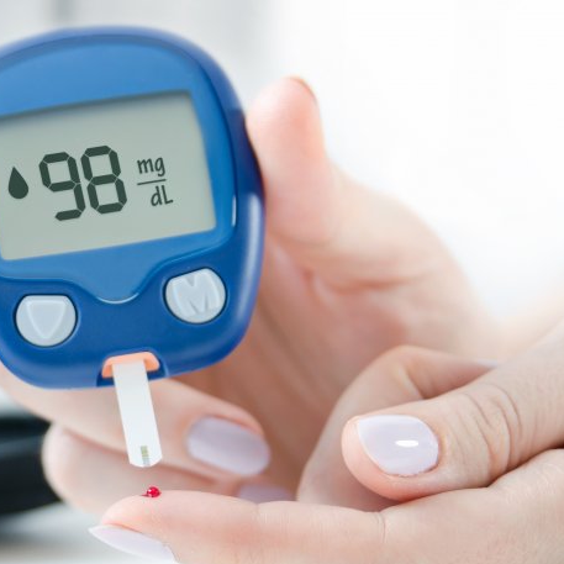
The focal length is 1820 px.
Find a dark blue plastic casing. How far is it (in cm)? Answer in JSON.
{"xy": [103, 270], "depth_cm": 37.7}
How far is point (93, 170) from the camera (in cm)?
37.9
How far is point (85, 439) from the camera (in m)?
0.44
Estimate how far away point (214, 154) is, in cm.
38.0
